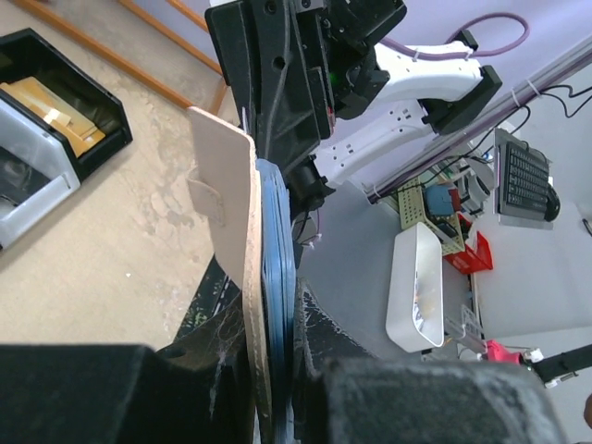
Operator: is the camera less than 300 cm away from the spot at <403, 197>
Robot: Yes
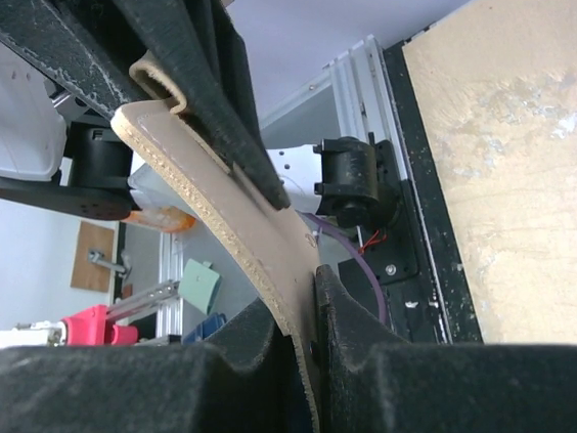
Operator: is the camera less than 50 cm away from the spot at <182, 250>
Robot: No
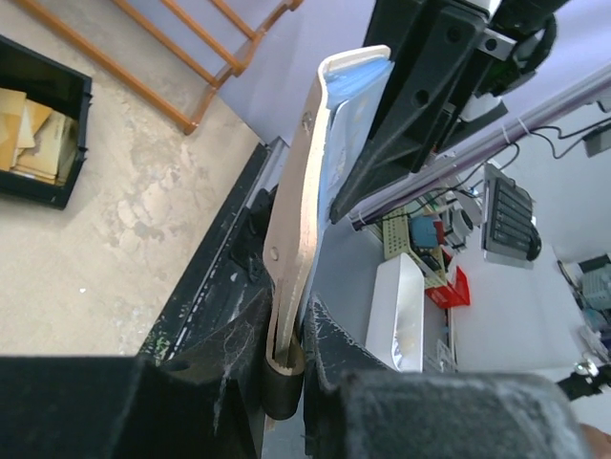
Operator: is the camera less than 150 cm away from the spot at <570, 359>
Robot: No
